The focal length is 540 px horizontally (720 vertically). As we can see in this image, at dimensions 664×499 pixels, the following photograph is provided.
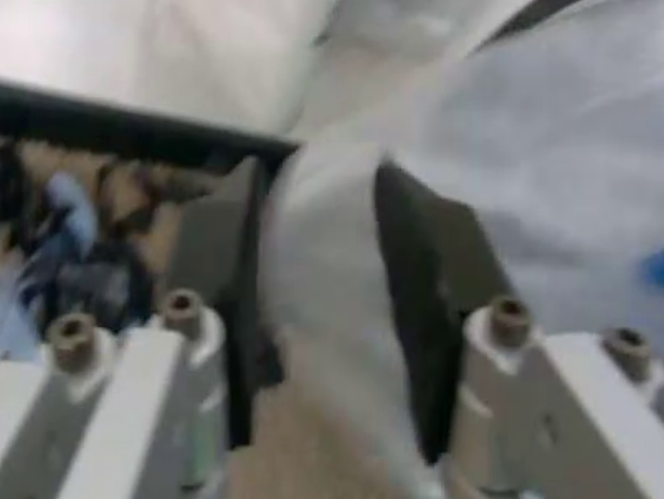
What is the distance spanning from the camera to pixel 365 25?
413 millimetres

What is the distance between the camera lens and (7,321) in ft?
1.267

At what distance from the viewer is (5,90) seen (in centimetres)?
40.6

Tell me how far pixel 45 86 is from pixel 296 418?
30.9 cm

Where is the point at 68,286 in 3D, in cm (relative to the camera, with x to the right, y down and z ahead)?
(-21.0, 2.3, 40.9)

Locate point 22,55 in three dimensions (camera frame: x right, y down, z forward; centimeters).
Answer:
(-24.3, -11.3, 39.0)

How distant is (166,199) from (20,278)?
0.142m

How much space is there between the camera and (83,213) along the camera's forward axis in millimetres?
439

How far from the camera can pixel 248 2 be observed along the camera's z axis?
272 millimetres

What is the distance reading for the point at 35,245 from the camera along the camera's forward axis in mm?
411

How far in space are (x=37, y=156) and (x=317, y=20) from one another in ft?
1.022

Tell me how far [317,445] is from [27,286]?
10.64 inches

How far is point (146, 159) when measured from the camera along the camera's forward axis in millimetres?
497

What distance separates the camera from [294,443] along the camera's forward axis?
19.32 inches

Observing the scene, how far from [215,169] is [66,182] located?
0.470 feet

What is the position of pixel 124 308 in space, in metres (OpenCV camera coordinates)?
(-0.172, 0.037, 0.433)

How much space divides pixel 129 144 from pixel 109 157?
0.072ft

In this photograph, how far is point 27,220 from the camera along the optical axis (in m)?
0.417
